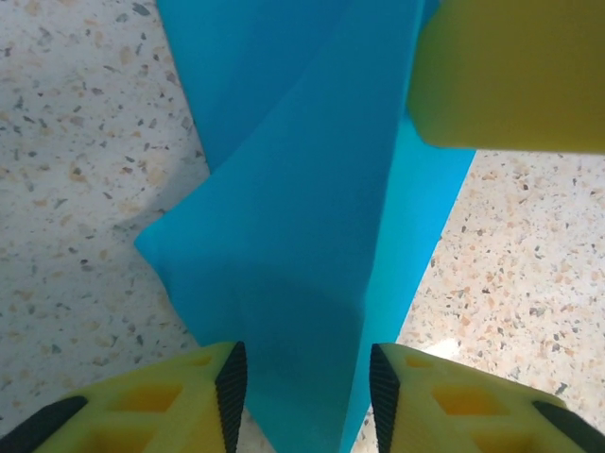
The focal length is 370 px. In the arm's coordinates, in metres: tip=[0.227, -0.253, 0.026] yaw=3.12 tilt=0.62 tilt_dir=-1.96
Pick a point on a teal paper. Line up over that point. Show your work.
Teal paper: pixel (240, 255)
Where the gripper would land: (302, 355)
Offset right in the image: about -0.017 m
Offset up in the image: about 0.027 m
Image right, in the arm's axes = (cos(yaw), sin(yaw)) = (cos(3.12), sin(3.12)) = (-1.000, 0.022)
Image up, in the arm's axes = (-sin(yaw), cos(yaw)) = (-0.022, -1.000)
Move = offset right * image right + offset up * image up = -0.017 * (-1.000, 0.022) + 0.027 * (-0.022, -1.000) = (0.016, -0.027) m
Target = tip + move = (0.227, -0.253) + (0.016, -0.027) = (0.243, -0.280) m
Length of the move = sqrt(0.016^2 + (-0.027)^2) = 0.031 m
Already lined up (within 0.02 m)? 0.031 >= 0.02, so no
